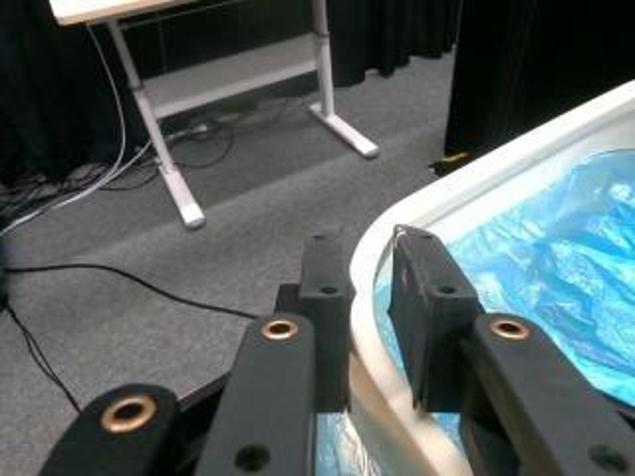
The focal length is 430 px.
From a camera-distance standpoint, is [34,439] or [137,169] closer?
[34,439]

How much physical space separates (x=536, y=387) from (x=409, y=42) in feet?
8.27

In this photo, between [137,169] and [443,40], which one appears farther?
[443,40]

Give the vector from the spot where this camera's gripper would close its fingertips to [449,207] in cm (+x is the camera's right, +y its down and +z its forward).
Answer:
(2.6, -1.7, 0.9)

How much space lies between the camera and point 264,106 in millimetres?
2116

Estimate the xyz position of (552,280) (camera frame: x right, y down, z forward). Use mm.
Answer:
(68, 12, 123)

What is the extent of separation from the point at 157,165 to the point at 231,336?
3.149 feet

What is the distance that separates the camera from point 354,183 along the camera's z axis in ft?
5.38

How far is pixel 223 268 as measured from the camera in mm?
1389

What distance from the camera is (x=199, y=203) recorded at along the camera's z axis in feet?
5.36

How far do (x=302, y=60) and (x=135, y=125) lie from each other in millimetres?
737

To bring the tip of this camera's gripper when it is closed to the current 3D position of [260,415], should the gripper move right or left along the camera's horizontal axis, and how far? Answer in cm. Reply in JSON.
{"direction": "left", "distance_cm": 1.9}

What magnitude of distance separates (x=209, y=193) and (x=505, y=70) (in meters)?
1.11

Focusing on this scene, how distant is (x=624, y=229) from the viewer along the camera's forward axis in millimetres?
136

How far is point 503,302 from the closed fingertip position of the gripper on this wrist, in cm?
4.2

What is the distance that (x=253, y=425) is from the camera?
0.169 ft

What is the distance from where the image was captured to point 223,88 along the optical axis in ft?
5.61

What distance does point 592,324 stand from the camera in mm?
113

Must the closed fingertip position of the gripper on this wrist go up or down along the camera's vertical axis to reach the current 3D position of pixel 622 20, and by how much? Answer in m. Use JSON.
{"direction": "up", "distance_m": 0.555}

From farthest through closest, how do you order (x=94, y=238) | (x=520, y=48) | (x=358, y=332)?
(x=94, y=238)
(x=520, y=48)
(x=358, y=332)

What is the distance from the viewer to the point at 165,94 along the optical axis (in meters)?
1.61

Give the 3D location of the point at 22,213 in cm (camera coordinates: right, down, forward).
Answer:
(-114.0, -9.6, 168.0)

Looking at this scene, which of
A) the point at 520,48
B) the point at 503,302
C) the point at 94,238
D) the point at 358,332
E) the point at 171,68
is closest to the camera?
the point at 358,332

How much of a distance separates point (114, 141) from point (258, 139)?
0.60m

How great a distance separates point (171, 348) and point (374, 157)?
105.6 cm

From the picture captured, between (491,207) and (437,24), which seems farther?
(437,24)

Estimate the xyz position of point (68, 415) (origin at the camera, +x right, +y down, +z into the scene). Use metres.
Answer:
(-0.623, 0.445, 1.082)
